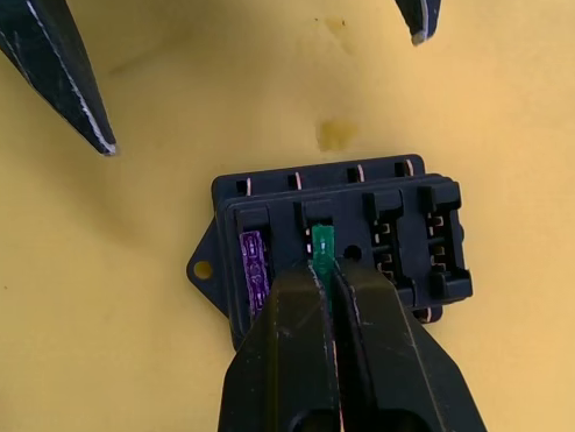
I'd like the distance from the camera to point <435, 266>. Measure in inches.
That's 4.9 in.
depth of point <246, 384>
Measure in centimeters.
The depth is 6.2 cm.
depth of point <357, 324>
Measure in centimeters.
About 7.0 cm from the camera.
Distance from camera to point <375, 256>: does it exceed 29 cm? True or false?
false
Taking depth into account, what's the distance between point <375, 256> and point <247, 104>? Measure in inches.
It comes to 2.4 in.
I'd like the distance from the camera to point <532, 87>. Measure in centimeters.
The camera is 15.9 cm from point <532, 87>.
